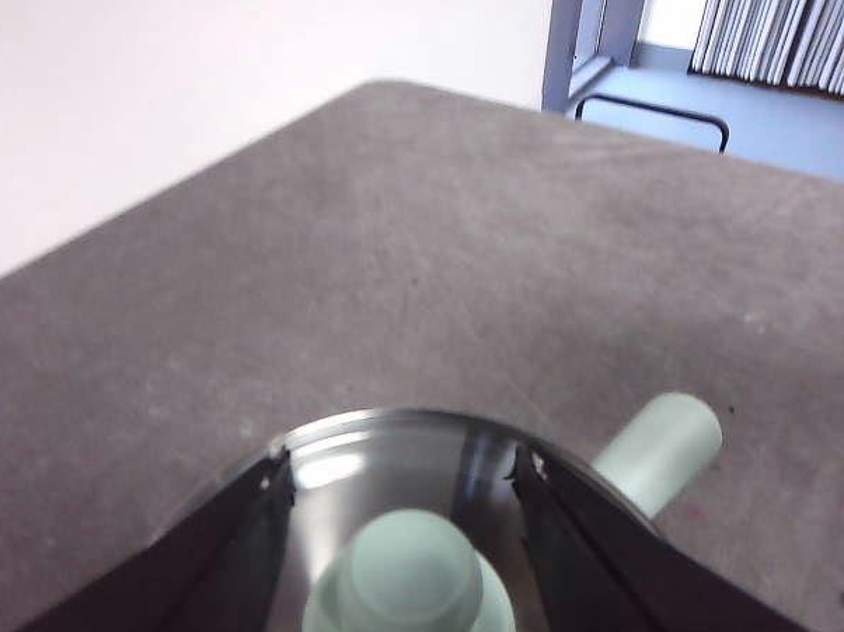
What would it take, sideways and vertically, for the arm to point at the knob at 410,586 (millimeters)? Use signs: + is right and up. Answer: [0, -30]
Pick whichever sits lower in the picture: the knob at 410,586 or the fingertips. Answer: the knob at 410,586
